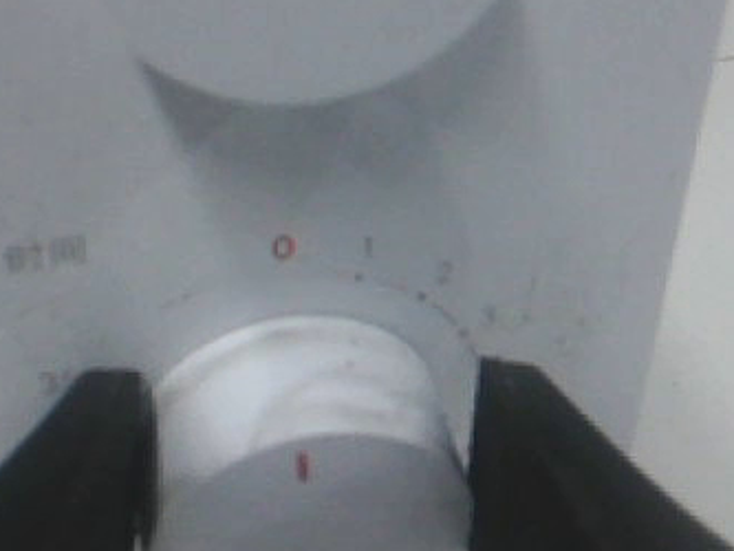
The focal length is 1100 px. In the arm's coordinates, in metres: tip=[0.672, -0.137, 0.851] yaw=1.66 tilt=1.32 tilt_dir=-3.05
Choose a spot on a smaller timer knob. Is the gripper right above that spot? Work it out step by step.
Smaller timer knob: at (303, 523)
Where the gripper would land: (304, 445)
Error right in the image: about -0.001 m
Error up in the image: about -0.008 m
Image right, in the arm's axes = (cos(yaw), sin(yaw)) = (cos(1.66), sin(1.66)) = (-0.089, 0.996)
Image up, in the arm's axes = (-sin(yaw), cos(yaw)) = (-0.996, -0.089)
Move = error right * image right + error up * image up = -0.001 * (-0.089, 0.996) + (-0.008) * (-0.996, -0.089) = (0.008, 0.000) m
Goal = tip + move = (0.672, -0.137) + (0.008, 0.000) = (0.680, -0.137) m
Length of the move = sqrt(0.008^2 + 0.000^2) = 0.008 m
Lined up (within 0.02 m)? 0.008 < 0.02, so yes
